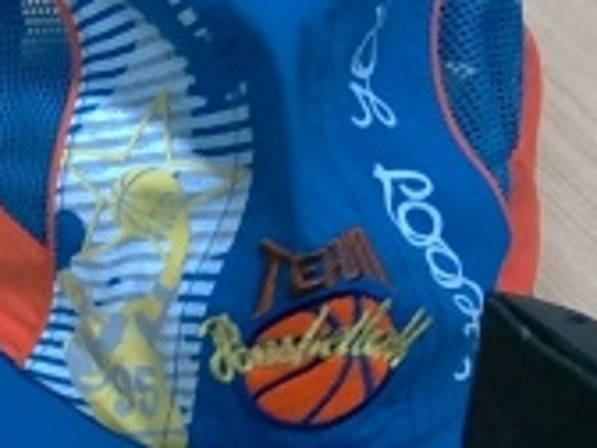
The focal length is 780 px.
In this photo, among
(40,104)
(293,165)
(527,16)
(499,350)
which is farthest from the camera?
(527,16)

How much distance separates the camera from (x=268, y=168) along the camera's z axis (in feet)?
0.449

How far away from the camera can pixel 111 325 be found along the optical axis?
155 millimetres

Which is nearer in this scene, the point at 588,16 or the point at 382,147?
the point at 382,147

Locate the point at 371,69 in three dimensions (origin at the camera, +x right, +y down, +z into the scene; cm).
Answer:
(1.4, -3.2, 17.3)

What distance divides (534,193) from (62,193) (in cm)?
15.6

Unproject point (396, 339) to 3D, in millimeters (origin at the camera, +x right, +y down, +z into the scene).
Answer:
(18, 22, 153)

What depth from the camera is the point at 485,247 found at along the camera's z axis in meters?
0.182

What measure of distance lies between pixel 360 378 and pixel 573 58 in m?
0.179

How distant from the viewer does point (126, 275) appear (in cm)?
15.0

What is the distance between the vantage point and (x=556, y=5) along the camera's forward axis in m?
0.298

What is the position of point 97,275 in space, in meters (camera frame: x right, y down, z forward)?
(-0.041, 0.010, 0.152)

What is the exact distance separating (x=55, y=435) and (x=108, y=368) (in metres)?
0.038

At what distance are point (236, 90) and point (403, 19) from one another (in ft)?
0.190

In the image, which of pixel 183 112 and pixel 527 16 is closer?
pixel 183 112

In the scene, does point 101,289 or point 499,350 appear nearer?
point 499,350

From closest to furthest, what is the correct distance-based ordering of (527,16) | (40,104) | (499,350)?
(499,350) → (40,104) → (527,16)

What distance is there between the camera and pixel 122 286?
151 millimetres

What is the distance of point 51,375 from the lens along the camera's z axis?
0.546 feet

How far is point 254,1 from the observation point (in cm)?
12.7

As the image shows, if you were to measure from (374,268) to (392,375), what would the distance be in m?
0.025

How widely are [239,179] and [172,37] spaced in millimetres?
27

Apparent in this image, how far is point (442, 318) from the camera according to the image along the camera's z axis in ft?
0.536
